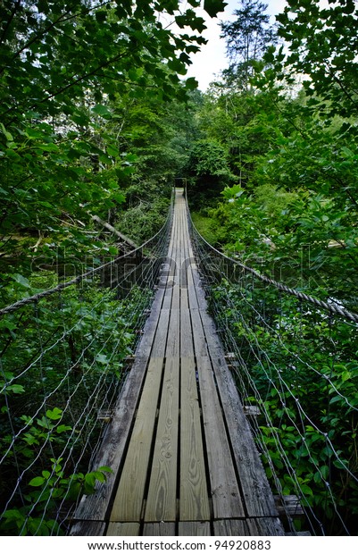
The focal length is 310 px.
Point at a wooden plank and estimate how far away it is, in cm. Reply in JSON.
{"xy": [240, 432], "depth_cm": 197.6}
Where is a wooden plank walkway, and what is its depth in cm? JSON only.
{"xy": [179, 425], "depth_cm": 203.7}
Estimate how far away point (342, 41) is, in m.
2.233
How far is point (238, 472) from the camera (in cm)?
171.3
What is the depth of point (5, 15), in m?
1.593
